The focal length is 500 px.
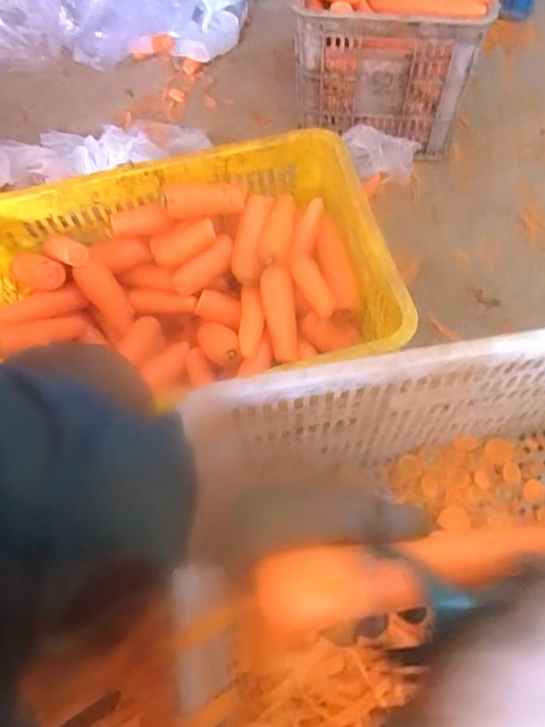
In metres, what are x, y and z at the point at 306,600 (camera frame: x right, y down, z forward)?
(0.018, 0.121, 0.252)

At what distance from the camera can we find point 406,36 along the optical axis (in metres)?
0.922

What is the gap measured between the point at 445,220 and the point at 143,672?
945mm

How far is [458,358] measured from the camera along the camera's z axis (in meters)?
0.528

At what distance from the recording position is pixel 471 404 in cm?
66.3

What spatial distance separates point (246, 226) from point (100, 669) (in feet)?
2.049

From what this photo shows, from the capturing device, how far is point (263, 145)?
2.381 ft

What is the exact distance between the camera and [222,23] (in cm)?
134.9

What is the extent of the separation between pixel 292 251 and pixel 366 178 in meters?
0.505

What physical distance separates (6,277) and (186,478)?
61.6 cm

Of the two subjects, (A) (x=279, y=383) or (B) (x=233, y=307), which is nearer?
(A) (x=279, y=383)

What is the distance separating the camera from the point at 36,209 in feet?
2.400

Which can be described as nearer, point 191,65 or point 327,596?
point 327,596

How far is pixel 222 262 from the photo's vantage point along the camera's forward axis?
0.748 meters

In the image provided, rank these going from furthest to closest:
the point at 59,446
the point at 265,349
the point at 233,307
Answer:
1. the point at 233,307
2. the point at 265,349
3. the point at 59,446

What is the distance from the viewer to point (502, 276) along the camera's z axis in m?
0.973

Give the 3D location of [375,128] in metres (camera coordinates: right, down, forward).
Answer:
(0.224, -0.501, 1.074)

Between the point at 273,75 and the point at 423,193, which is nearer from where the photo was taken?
the point at 423,193

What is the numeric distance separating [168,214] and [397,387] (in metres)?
0.425

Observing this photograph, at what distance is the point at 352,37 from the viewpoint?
0.934 meters

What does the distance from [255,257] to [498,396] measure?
385mm

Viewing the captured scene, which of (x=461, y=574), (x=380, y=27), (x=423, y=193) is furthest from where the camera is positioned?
(x=423, y=193)

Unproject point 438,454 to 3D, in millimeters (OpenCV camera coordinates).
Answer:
(263, 144, 773)
